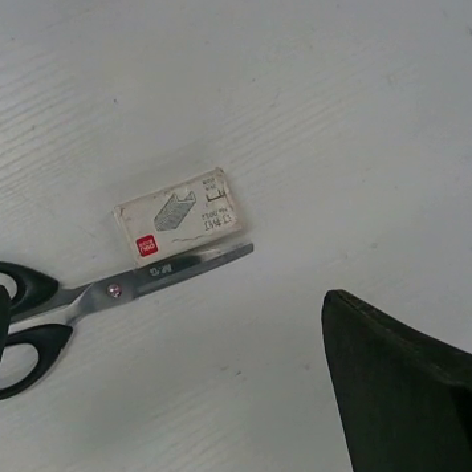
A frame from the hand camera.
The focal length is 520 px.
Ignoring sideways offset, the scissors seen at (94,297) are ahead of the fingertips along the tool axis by 2.1 inches.
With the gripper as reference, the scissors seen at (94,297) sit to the left.
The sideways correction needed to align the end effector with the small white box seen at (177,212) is 0.1 inches to the right.
